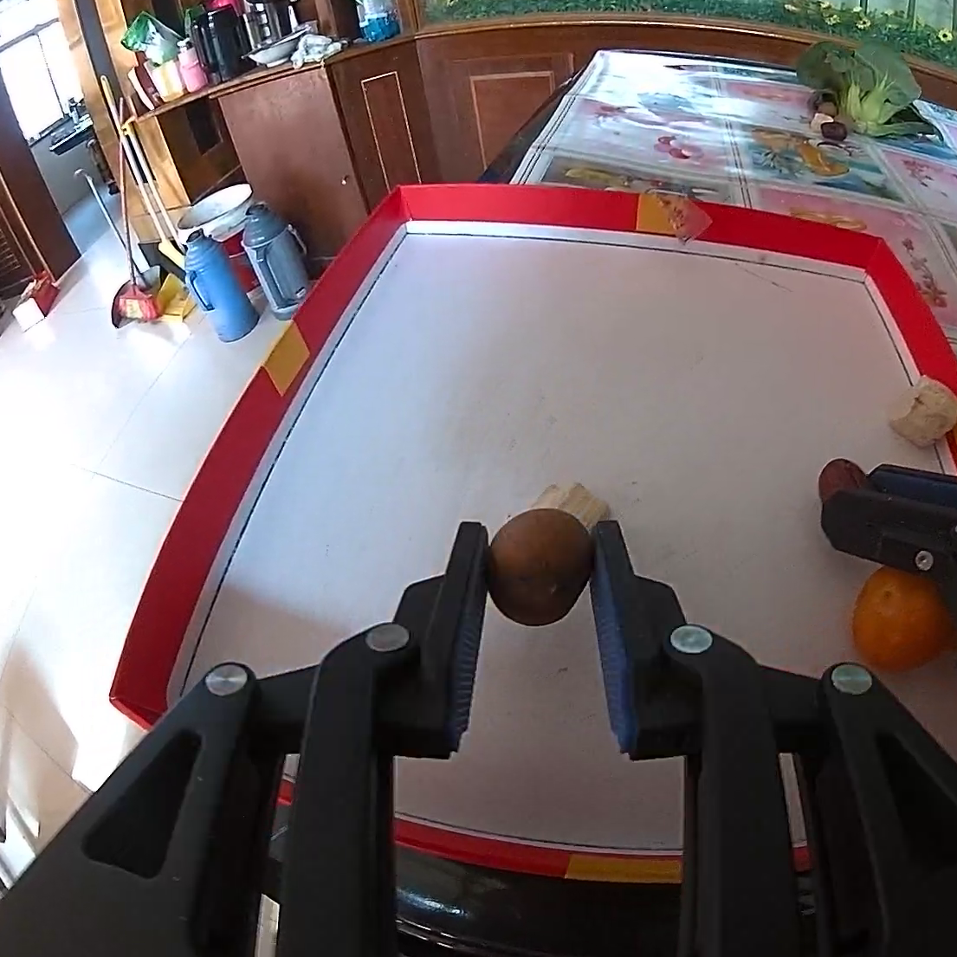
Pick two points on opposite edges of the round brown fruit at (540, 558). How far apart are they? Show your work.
Real size ≈ 2.5 cm
Opposite edges: (536, 626), (544, 508)
Apparent size = √((544 - 536)² + (626 - 508)²) = 118 px
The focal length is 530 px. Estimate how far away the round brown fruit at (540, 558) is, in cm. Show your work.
Distance = focal length × real size / apparent size = 530 × 2.5 / 118 = 11.2 cm
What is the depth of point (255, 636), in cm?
12.5
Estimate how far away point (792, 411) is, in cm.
17.3
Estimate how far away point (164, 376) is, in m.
1.34
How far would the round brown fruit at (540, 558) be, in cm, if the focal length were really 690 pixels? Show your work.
Distance = focal length × real size / apparent size = 690 × 2.5 / 118 = 14.6 cm
